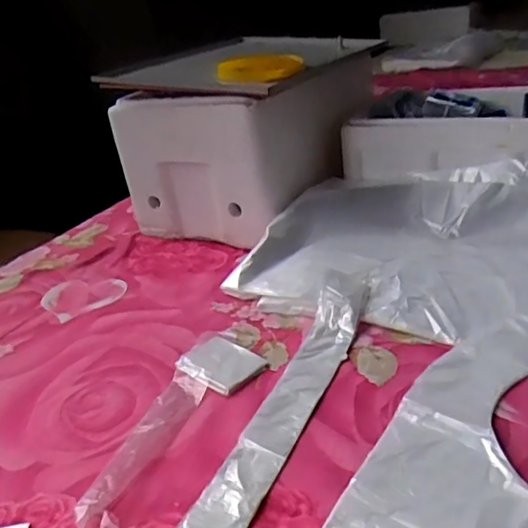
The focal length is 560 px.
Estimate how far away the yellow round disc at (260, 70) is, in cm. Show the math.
Edge pixels: (216, 68), (303, 68)
True size ~ 13.1 cm
Size in pixels = 303 - 216 = 87 px
Depth = focal length * true size / size in pixels = 560 * 13.1 / 87 = 84.3 cm
